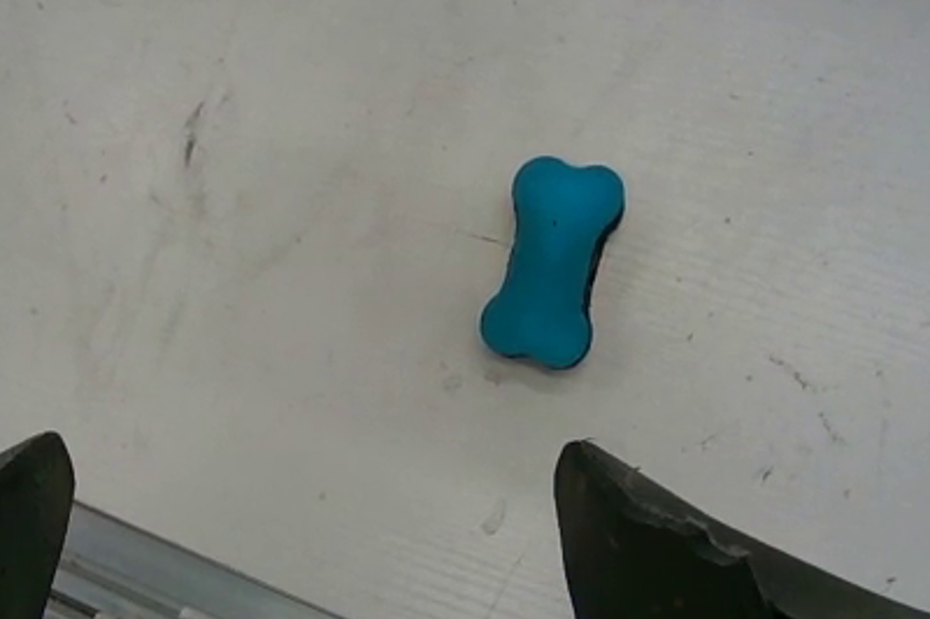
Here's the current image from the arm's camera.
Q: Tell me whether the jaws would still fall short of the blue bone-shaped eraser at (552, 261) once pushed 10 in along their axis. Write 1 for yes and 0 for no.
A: 0
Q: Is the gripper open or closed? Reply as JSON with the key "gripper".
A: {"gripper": "open"}
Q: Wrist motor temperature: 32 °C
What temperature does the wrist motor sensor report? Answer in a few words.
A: 32 °C
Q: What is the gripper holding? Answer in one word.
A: Nothing
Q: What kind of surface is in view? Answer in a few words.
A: A scuffed, whitish flat surface
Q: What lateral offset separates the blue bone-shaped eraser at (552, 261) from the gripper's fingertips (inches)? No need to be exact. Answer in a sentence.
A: It comes to 3 in right.
